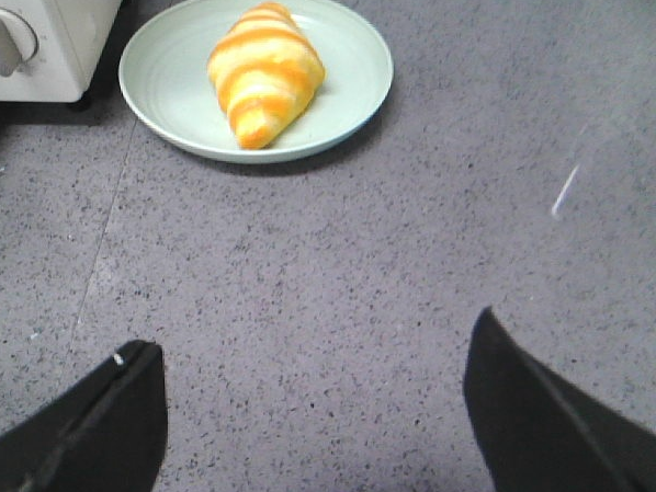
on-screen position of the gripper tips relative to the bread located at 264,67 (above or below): below
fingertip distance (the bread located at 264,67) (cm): 28
